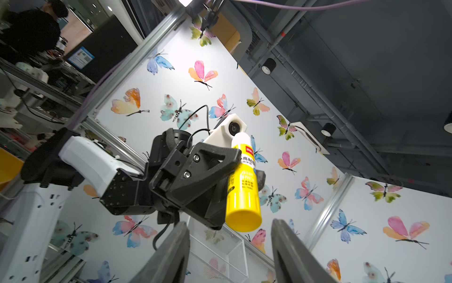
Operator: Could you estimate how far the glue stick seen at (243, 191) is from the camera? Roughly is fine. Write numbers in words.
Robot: Eleven centimetres.
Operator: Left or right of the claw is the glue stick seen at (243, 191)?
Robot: Right.
